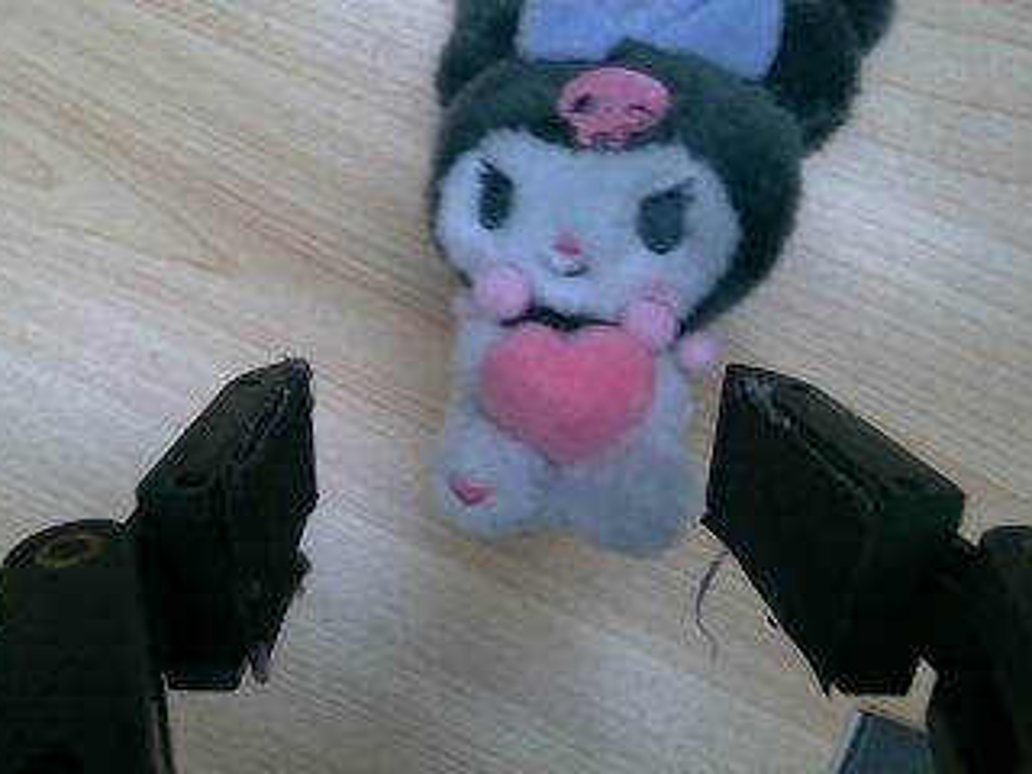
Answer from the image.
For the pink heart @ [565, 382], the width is 0.026 metres.
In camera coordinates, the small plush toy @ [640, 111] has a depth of 0.122 metres.
